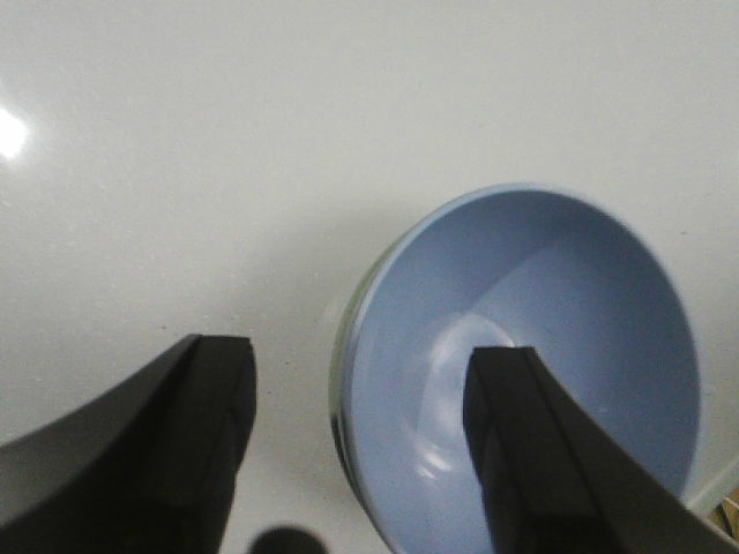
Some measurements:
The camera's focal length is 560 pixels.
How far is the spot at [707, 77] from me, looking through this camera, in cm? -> Roughly 28.7 cm.
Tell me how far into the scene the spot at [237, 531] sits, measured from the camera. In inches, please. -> Roughly 8.9 in.
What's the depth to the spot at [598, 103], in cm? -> Roughly 27.6 cm.
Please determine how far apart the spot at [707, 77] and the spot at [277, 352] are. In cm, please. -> Roughly 25.0 cm.
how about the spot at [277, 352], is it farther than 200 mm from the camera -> Yes.
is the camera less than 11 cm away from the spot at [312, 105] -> No.
